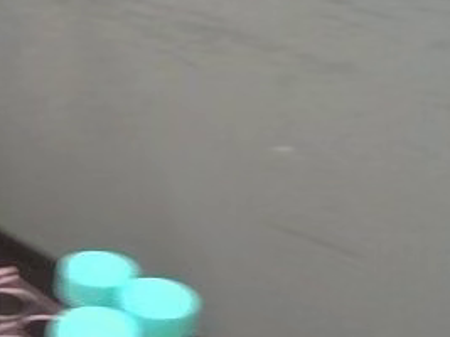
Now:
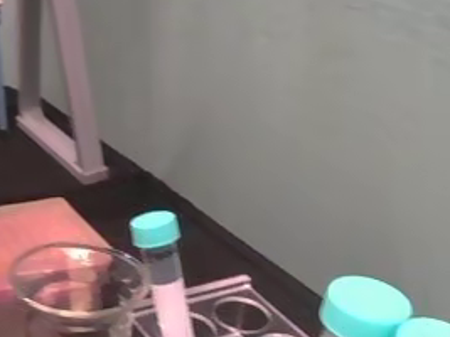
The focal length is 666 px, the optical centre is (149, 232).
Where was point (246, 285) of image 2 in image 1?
[14, 276]
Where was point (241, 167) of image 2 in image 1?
[29, 174]
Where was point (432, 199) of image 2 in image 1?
[197, 185]
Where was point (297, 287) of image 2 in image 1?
hidden
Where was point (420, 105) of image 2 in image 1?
[176, 101]
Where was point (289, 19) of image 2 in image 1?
[53, 29]
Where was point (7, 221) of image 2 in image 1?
out of view
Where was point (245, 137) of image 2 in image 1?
[28, 144]
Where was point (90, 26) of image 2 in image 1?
out of view
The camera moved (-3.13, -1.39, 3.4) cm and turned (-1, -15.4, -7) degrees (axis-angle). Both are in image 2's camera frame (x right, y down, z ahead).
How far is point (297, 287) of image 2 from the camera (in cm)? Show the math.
Match in image 1: hidden, so can't triangulate
Depth ≈ 51.2 cm
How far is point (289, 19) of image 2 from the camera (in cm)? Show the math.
Match in image 1: (53, 29)
Lens distortion: small
With the camera's turn undone = (53, 29) rotated by (1, 15.4, 7) degrees = (259, 16)
Parallax in x = 259 − 289 = -30 px
Pixels from centre = 259 − 149 = 110 px
Depth = (focal length × move right − pixels from centre × move ahead) / parallax = (666 × (-3.13) − 110 × 3.4) / (-30) = (-2084.58 − 374) / (-30) = -2458.58 / (-30) = 82.0 cm
